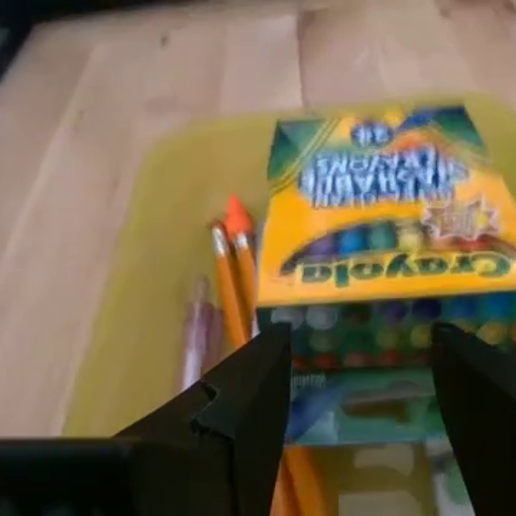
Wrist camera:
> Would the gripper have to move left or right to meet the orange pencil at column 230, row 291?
left
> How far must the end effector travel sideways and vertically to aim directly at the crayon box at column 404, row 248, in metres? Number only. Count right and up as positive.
(0.010, 0.017)
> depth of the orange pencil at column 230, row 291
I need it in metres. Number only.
0.157
